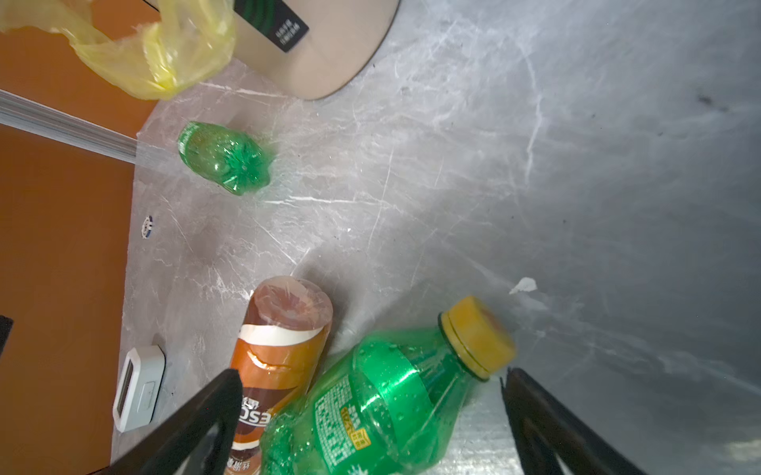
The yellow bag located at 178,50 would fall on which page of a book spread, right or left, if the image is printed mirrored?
right
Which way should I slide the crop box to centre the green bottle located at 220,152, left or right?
left
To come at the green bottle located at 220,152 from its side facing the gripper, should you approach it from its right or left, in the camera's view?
right
